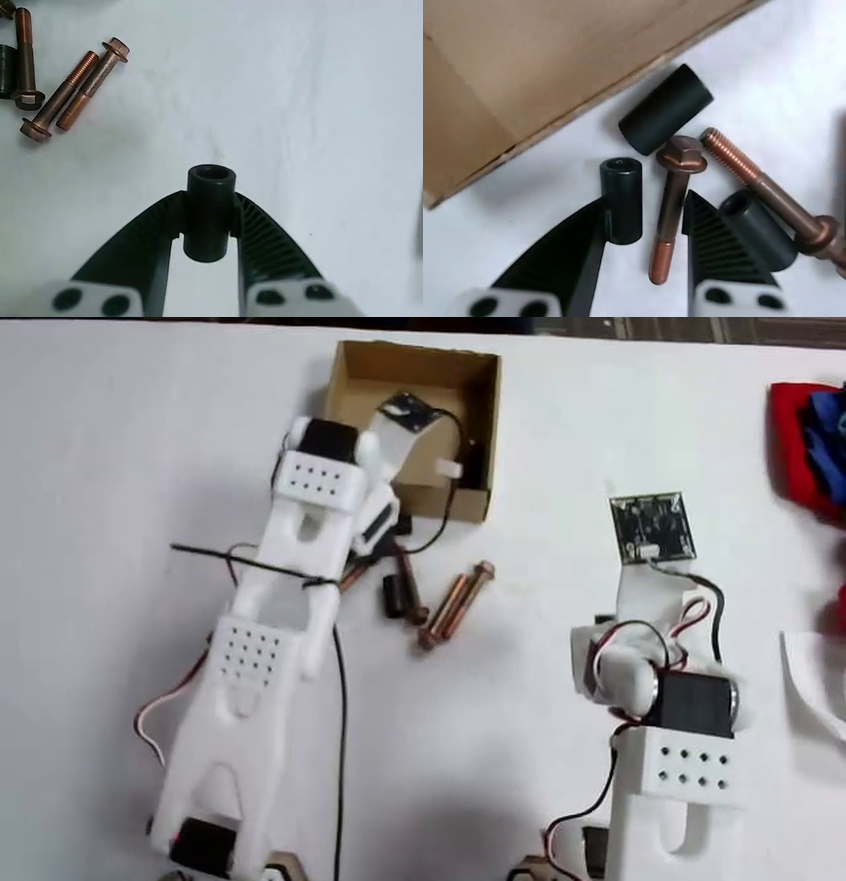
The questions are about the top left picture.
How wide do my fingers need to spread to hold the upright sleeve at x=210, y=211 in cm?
2.0 cm or so.
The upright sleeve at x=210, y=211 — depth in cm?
Approximately 12.5 cm.
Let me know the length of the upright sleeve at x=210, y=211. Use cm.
It comes to about 4.4 cm.
